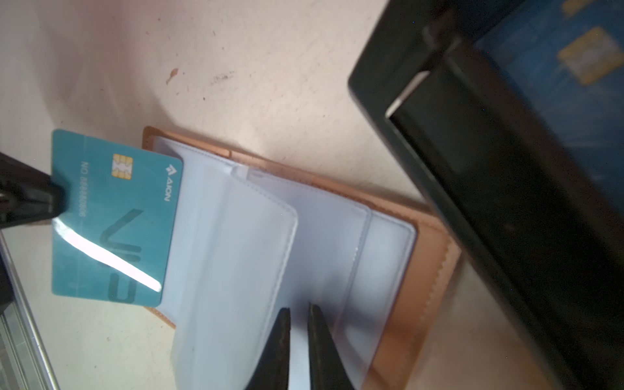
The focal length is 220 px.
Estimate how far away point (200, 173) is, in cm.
11.2
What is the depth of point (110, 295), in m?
0.12
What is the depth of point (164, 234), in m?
0.12
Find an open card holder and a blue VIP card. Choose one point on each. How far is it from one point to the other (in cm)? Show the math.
Open card holder: pixel (435, 270), depth ≈ 8.3 cm
Blue VIP card: pixel (111, 223), depth ≈ 11.3 cm
Difference across the image ≈ 15.0 cm
Depth difference = 11.3 - 8.3 = 3.0 cm
Total distance = sqrt(difference across the image^2 + depth difference^2) = sqrt(15.0^2 + 3.0^2) = 15.3 cm
